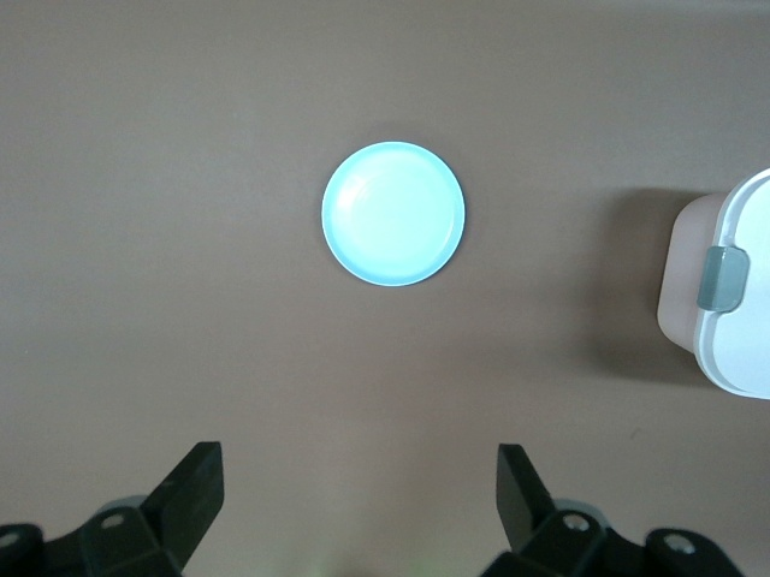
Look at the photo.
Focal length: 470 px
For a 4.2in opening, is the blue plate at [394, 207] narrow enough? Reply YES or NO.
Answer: NO
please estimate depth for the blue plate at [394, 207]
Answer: From where the picture was taken, the blue plate at [394, 207] is about 61.2cm away.
